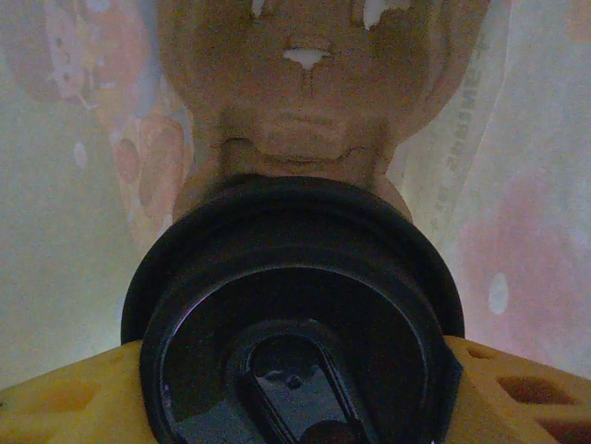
The camera sees the takeout coffee @ x=295, y=310 at a depth of 7.8 cm.
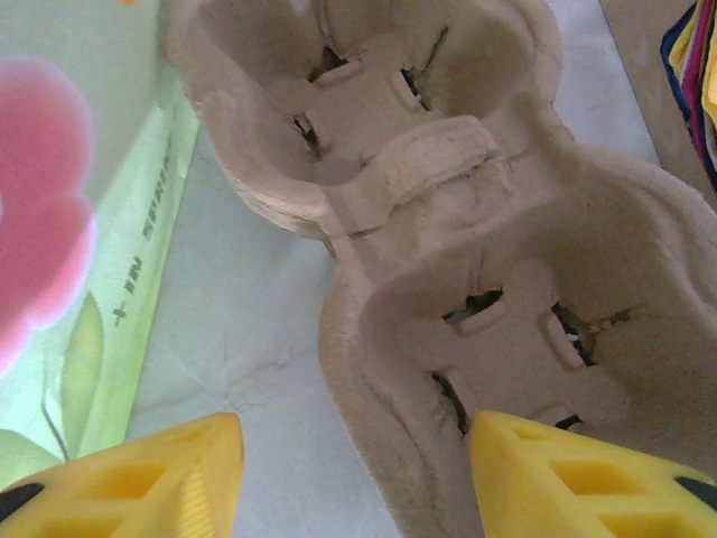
The camera sees the point at x=127, y=114 at a depth of 12.3 cm.
